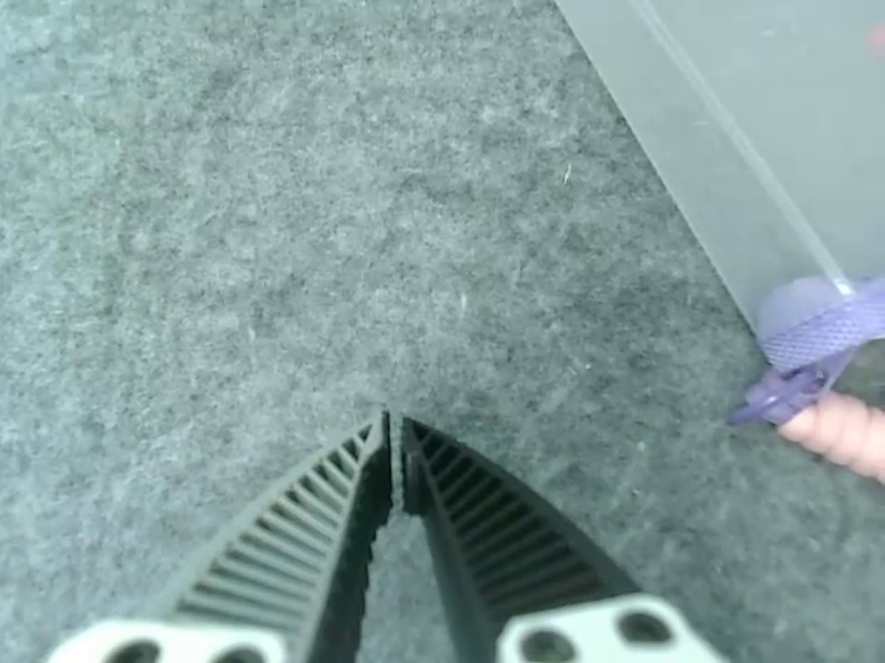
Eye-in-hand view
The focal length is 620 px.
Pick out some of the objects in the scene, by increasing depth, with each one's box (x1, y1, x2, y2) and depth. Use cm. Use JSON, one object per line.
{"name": "pink ribbed handle", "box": [779, 392, 885, 482], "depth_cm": 14.3}
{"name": "translucent plastic box", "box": [557, 0, 885, 326], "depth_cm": 17.8}

